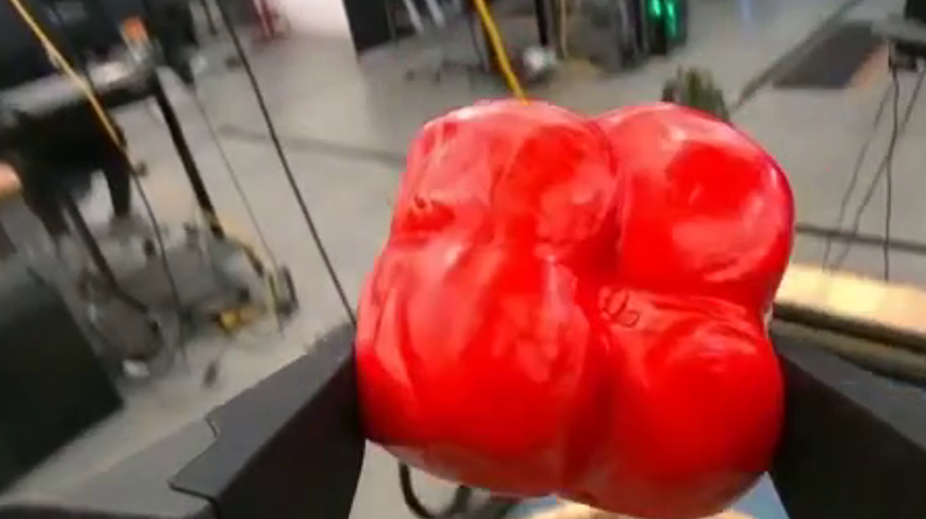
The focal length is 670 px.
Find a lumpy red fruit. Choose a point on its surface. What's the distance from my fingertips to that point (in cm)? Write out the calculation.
Where the fingertips would meet: pixel (557, 371), depth ≈ 11.0 cm
Lumpy red fruit: pixel (576, 322), depth ≈ 8.5 cm
Forward = object depth - fingertip depth = 8.5 - 11.0 = -2.5 cm
Right of the fingertips ≈ 0.0 cm
Down from the fingertips ≈ -1.0 cm
Total distance = sqrt(forward^2 + right^2 + down^2) = sqrt((-2.5)^2 + 0.0^2 + (-1.0)^2) = 2.7 cm
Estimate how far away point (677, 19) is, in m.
4.763
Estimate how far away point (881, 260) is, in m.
2.379
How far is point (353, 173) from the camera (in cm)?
388.2
